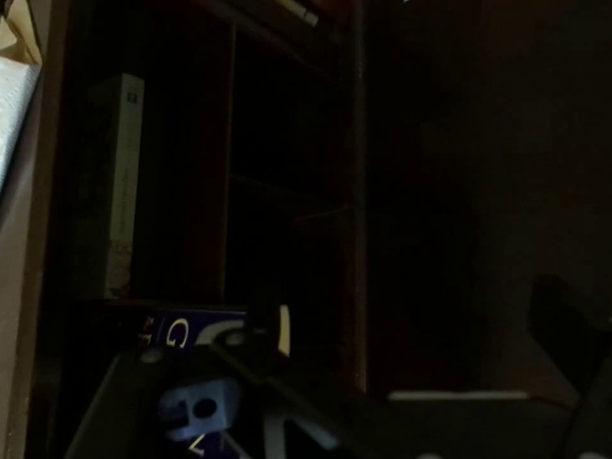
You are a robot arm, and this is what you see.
(1) Does this frame include the shelf? Answer yes or no.
Solution: Yes
(2) Find the depth of the pale-spined volume. I need it in m. Roughly is fine. Number only.
Solution: 0.42
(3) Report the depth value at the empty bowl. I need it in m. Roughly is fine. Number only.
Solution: No empty bowl in view
(4) Need depth of pixel (53, 36) from the camera. I need it in m. Roughly is fine. Number only.
Solution: 0.25
